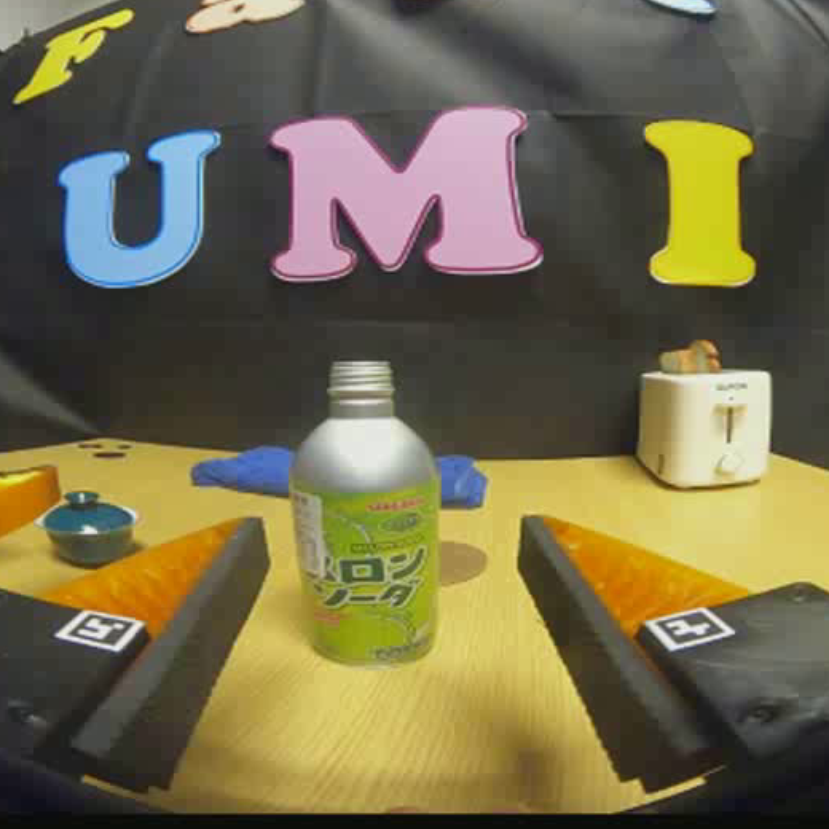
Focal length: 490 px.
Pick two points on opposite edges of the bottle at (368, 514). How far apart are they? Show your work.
Actual size ≈ 6.2 cm
Opposite edges: (292, 514), (439, 514)
Apparent size = 439 - 292 = 147 px
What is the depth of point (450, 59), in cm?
56.2
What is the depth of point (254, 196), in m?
0.63
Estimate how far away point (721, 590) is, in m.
0.08
